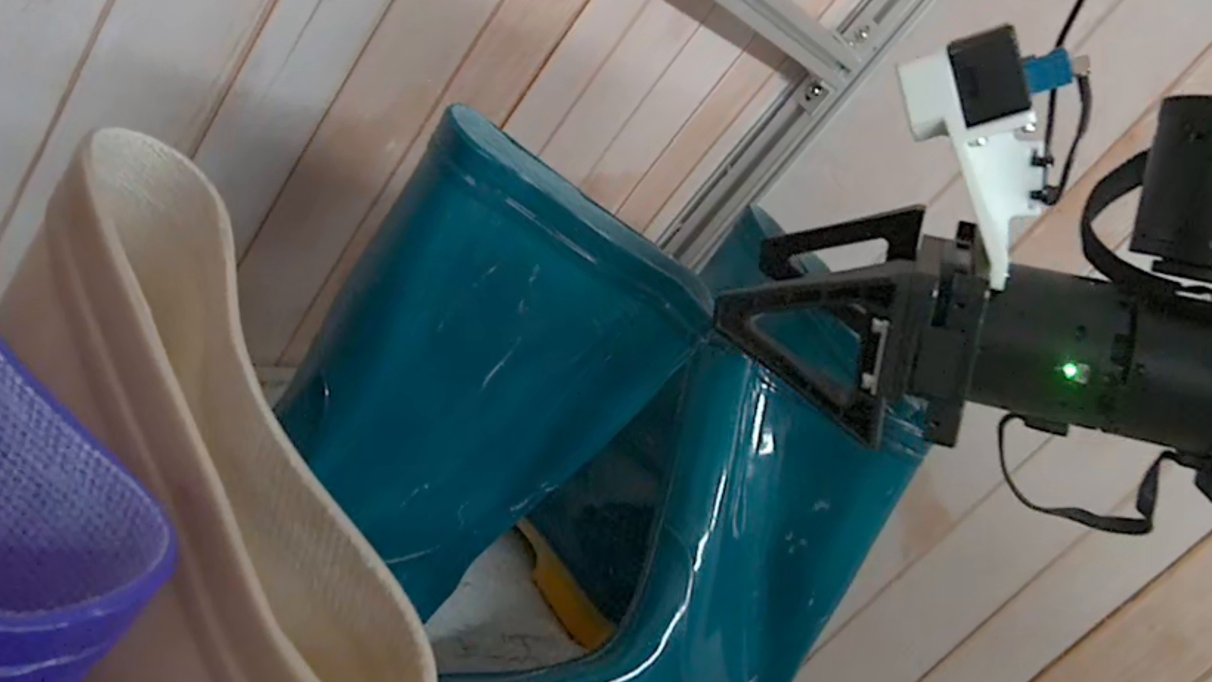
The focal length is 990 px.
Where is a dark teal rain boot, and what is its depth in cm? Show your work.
Position in the image: (511, 325)
Edges: (346, 288), (583, 464)
Apparent size = √((583 − 346)² + (464 − 288)²) = 295 px
Physical size ≈ 14.0 cm
Distance from the camera = focal length × physical size ÷ apparent size = 990 × 14.0 ÷ 295 = 47.0 cm
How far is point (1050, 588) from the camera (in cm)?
76.6
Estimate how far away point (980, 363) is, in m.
0.372
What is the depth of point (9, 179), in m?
0.475
